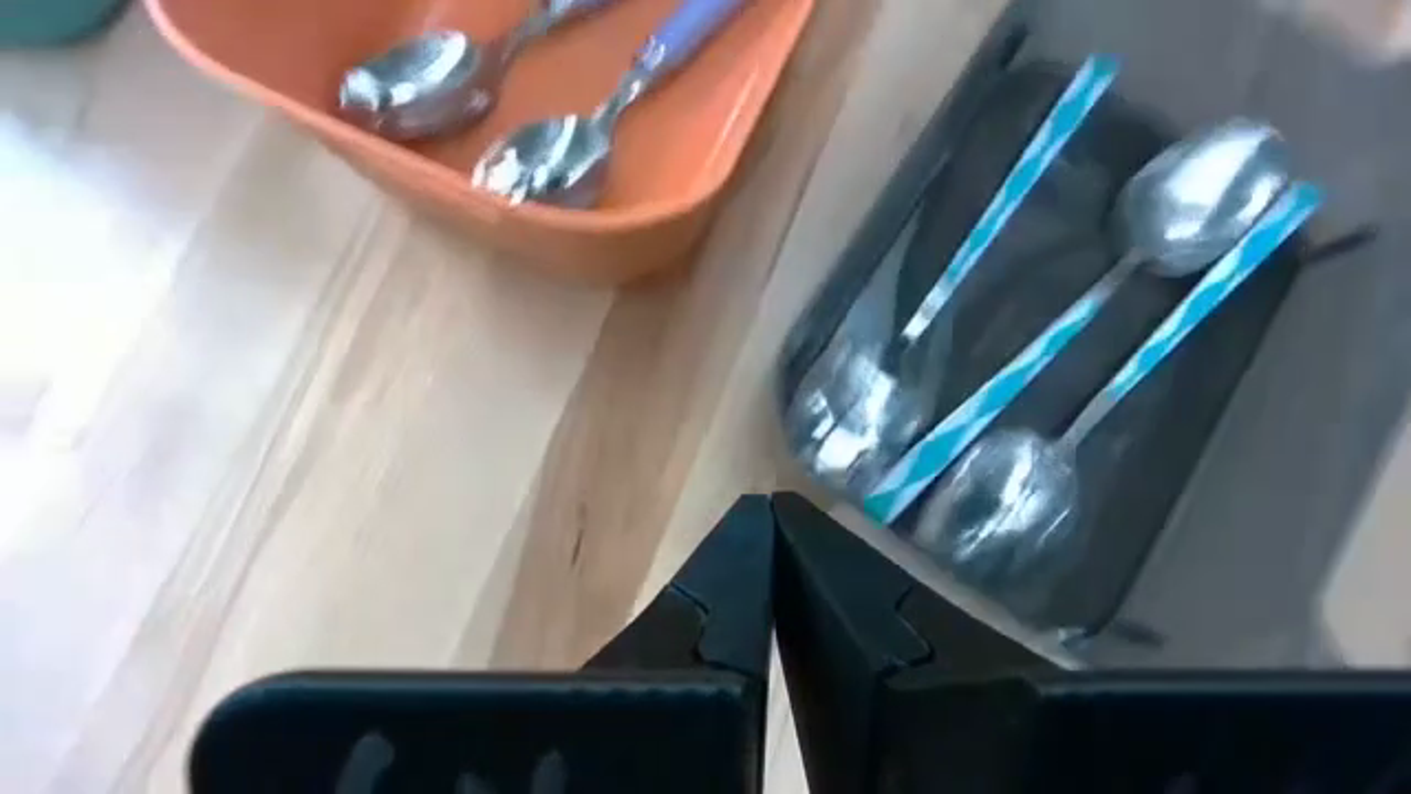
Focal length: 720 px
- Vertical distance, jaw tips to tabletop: 0.112 m
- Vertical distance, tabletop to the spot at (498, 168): 0.022 m
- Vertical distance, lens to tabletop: 0.223 m
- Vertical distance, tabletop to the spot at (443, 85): 0.018 m
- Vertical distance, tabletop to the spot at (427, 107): 0.017 m
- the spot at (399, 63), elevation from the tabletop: 0.023 m
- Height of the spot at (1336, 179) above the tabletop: 0.000 m
